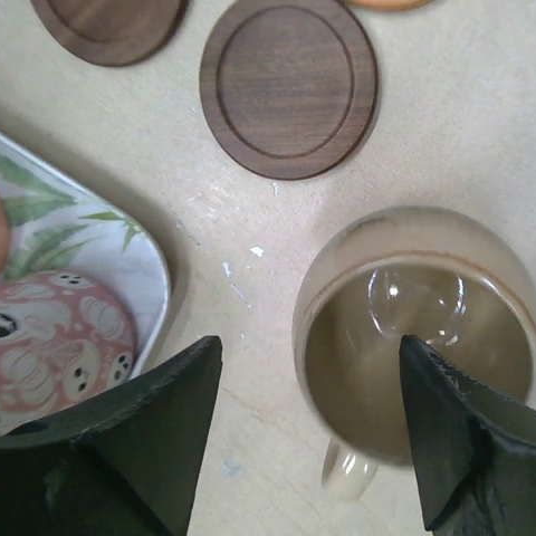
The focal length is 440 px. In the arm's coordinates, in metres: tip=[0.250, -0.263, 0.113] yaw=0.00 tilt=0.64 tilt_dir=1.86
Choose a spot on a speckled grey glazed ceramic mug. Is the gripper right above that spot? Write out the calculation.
Speckled grey glazed ceramic mug: at (421, 259)
Going straight down, the gripper lands at: (312, 341)
Error right in the image ~ 0.036 m
Error up in the image ~ 0.031 m
Image right, in the arm's axes = (cos(yaw), sin(yaw)) = (cos(0.00), sin(0.00)) = (1.000, 0.000)
Image up, in the arm's axes = (-sin(yaw), cos(yaw)) = (0.000, 1.000)
Move = error right * image right + error up * image up = 0.036 * (1.000, 0.000) + 0.031 * (0.000, 1.000) = (0.036, 0.031) m
New position = tip + move = (0.250, -0.263) + (0.036, 0.031) = (0.286, -0.232) m
Length of the move = sqrt(0.036**2 + 0.031**2) = 0.048 m
Lined up (within 0.02 m)? 0.048 >= 0.02, so no
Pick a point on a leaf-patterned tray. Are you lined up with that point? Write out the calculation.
Leaf-patterned tray: at (66, 228)
Going straight down, the gripper lands at: (312, 341)
Error right in the image ~ -0.170 m
Error up in the image ~ 0.026 m
Image right, in the arm's axes = (cos(yaw), sin(yaw)) = (cos(0.00), sin(0.00)) = (1.000, 0.000)
Image up, in the arm's axes = (-sin(yaw), cos(yaw)) = (0.000, 1.000)
Move = error right * image right + error up * image up = -0.170 * (1.000, 0.000) + 0.026 * (0.000, 1.000) = (-0.170, 0.026) m
New position = tip + move = (0.250, -0.263) + (-0.170, 0.026) = (0.080, -0.237) m
Length of the move = sqrt((-0.170)**2 + 0.026**2) = 0.172 m
Lined up (within 0.02 m)? 0.172 >= 0.02, so no
